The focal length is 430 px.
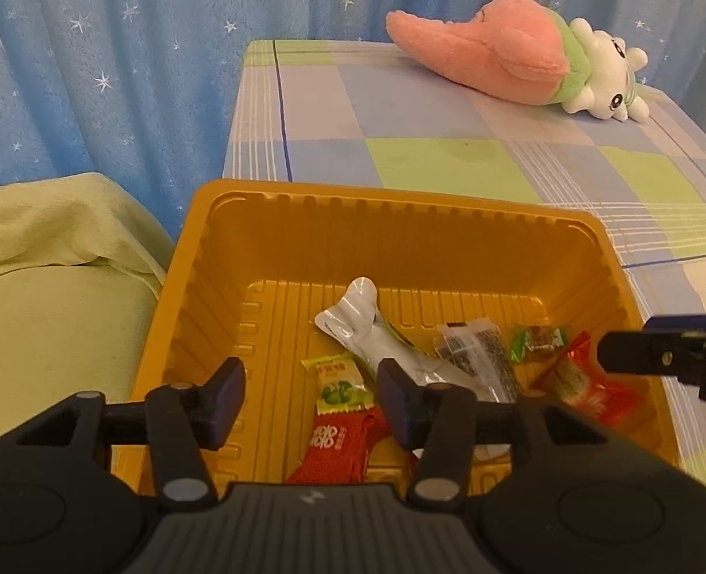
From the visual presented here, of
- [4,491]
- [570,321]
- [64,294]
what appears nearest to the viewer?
[4,491]

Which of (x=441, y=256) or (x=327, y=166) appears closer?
(x=441, y=256)

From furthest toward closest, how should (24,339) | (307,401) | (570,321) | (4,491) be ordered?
(24,339) → (570,321) → (307,401) → (4,491)

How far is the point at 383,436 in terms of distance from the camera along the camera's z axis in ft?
0.717

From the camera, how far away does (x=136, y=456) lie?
0.463 ft

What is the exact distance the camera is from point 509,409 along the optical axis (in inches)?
3.70

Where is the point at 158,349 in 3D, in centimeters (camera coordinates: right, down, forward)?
(-8.6, 2.9, 17.7)

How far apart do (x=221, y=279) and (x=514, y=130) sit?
0.363 meters

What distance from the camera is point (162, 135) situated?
2.216ft

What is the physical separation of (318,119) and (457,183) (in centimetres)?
15.2

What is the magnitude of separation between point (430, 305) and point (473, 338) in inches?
1.80

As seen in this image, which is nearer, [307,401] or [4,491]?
[4,491]

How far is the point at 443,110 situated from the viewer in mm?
439

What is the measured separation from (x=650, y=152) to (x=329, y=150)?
0.446 meters

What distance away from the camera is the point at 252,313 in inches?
10.56

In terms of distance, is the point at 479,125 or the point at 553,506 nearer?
the point at 553,506

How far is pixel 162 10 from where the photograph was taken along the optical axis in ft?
1.626

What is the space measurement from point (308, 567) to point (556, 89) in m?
0.515

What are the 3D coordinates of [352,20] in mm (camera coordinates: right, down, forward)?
(8, -407, 569)

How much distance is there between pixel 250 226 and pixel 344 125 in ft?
0.645

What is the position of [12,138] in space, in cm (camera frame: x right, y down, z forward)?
(-65.4, -28.3, 59.8)

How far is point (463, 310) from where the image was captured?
0.286 metres

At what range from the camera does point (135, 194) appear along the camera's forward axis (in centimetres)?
73.5
